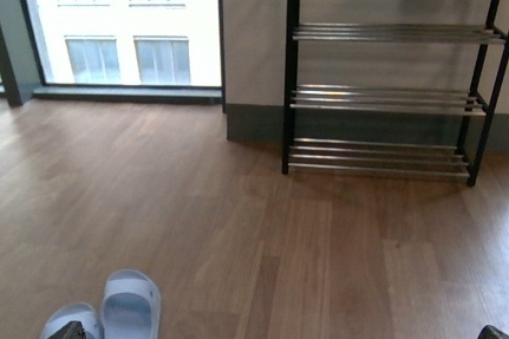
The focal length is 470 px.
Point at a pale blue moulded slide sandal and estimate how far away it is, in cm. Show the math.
Position in the image: (130, 308)
Edges: (103, 323), (158, 323)
Apparent size = 158 − 103 = 55 px
Actual size ≈ 9.3 cm
Distance = focal length × actual size / apparent size = 470 × 9.3 / 55 = 79.5 cm
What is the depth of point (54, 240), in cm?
102.0
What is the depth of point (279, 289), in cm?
89.2
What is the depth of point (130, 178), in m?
1.266
